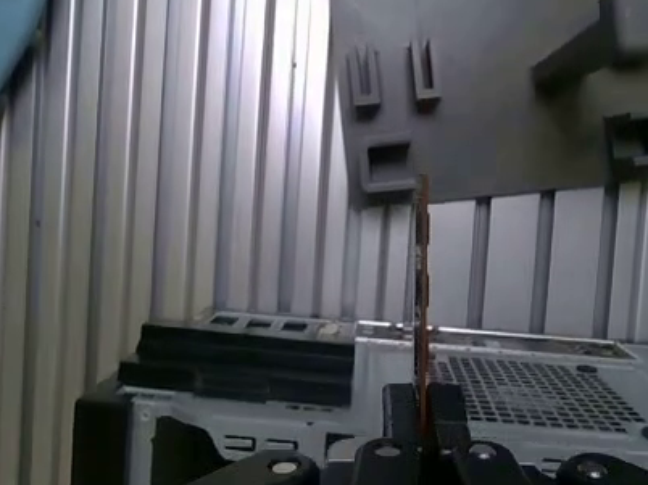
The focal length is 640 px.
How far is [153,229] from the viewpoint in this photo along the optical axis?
0.401 m

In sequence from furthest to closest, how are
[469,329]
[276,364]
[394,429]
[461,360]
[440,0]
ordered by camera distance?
[469,329], [440,0], [461,360], [276,364], [394,429]

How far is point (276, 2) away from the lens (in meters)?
0.383

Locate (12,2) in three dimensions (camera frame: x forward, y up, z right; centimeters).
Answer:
(36.3, 13.6, -17.6)

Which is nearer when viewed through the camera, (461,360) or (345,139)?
(461,360)

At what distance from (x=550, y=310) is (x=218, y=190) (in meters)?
0.217

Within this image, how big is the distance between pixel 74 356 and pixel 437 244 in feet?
0.779

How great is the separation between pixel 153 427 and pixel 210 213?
0.587 ft

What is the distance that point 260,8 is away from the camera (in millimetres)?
384

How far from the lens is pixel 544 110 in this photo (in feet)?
1.219

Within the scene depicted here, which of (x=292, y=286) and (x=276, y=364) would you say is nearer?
(x=276, y=364)

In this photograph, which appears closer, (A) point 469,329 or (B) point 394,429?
(B) point 394,429

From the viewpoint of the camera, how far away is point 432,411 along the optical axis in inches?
5.79

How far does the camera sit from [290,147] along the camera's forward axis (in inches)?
15.34

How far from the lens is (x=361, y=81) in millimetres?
368

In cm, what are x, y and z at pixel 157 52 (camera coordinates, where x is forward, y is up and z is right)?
(39.1, 11.6, -10.2)

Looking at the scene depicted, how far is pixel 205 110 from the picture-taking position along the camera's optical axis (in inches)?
15.41

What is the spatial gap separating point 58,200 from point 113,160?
0.043 meters

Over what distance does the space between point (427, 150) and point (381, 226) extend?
0.178 ft

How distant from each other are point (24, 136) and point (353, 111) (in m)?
0.204

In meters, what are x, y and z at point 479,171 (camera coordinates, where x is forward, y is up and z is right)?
(0.379, 0.043, 0.094)

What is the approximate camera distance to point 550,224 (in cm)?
38.4

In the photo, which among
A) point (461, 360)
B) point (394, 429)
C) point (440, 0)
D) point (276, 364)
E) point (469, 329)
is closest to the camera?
point (394, 429)
